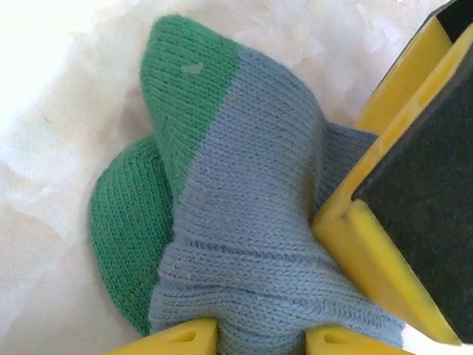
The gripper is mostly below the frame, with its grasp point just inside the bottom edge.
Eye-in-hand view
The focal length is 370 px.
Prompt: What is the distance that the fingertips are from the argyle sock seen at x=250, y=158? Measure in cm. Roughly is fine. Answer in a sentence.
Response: The Euclidean distance from the gripper fingertips to the argyle sock seen at x=250, y=158 is 4 cm.

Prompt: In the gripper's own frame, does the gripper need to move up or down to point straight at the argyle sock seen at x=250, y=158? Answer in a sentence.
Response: In the tool frame, pointing straight at the argyle sock seen at x=250, y=158 requires the gripper to move up.

